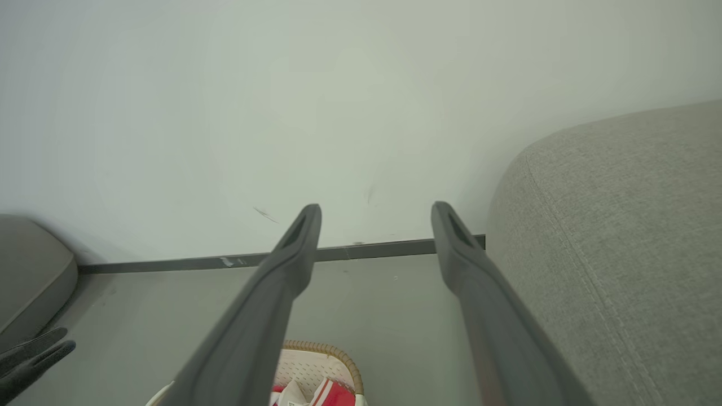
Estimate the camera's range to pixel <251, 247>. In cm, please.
That's 71.7 cm.
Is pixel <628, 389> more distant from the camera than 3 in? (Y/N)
Y
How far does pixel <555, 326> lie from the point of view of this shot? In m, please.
Close to 0.192 m.
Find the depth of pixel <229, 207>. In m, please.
Approximately 0.626 m.
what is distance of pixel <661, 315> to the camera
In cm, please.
13.8 cm or so.
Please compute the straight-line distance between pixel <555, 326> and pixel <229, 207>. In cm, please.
I get 61.7 cm.
